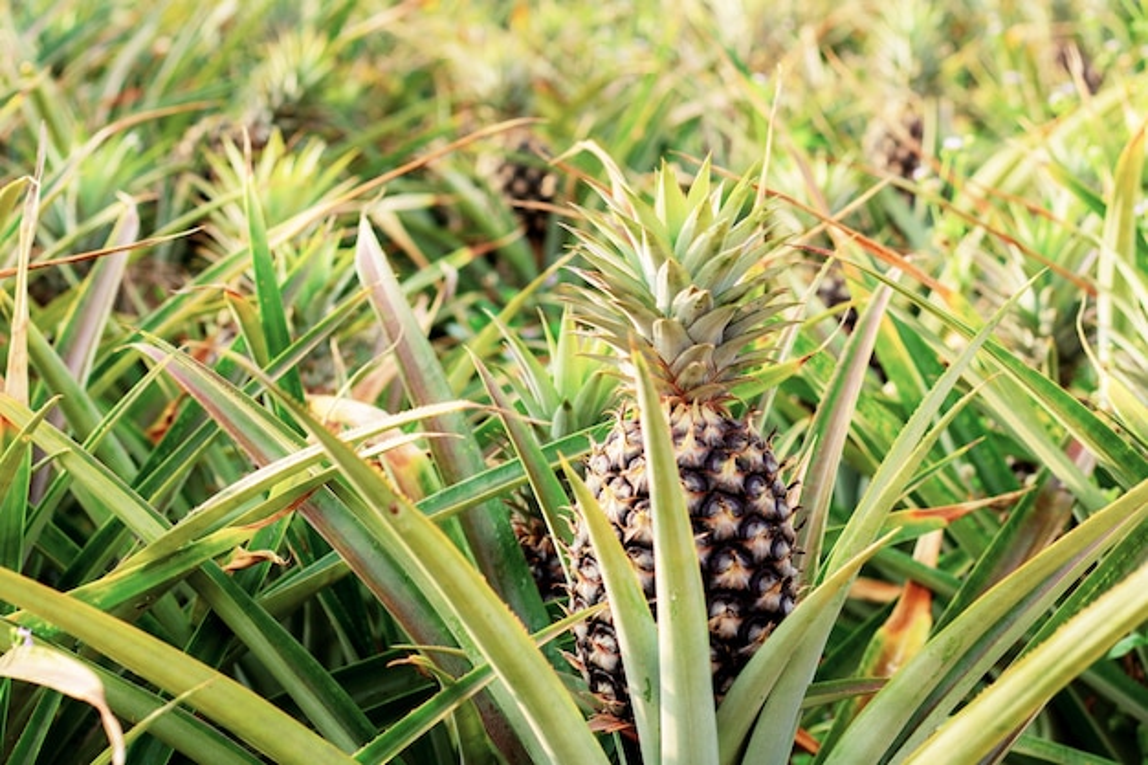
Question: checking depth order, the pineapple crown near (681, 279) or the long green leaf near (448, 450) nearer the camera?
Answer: the pineapple crown

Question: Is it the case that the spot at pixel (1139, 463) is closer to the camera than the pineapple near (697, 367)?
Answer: no

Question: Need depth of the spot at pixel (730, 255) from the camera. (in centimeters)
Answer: 98.8 cm

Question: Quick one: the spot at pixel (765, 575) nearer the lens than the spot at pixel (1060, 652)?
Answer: no

